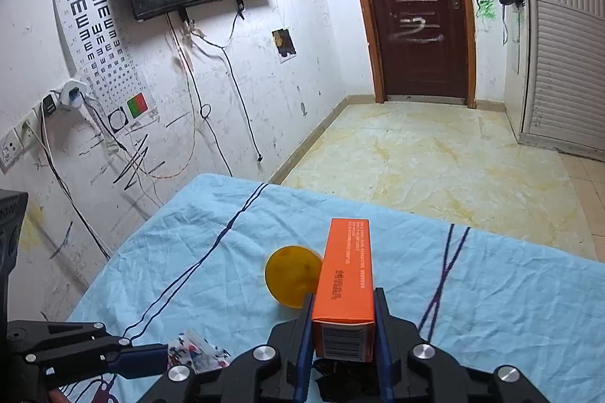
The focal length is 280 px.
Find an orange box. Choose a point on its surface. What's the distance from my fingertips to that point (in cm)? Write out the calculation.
Where the fingertips would meet: at (344, 308), depth ≈ 12.9 cm
Orange box: at (345, 295), depth ≈ 11.2 cm
Forward = object depth − fingertip depth = 11.2 − 12.9 = -1.7 cm
Right of the fingertips ≈ 0.0 cm
Down from the fingertips ≈ -1.0 cm
Total distance = √(forward² + right² + down²) = √((-1.7)² + 0.0² + (-1.0)²) = 2.0 cm
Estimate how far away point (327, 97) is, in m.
2.11
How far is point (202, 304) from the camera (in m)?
0.20
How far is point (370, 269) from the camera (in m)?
0.13
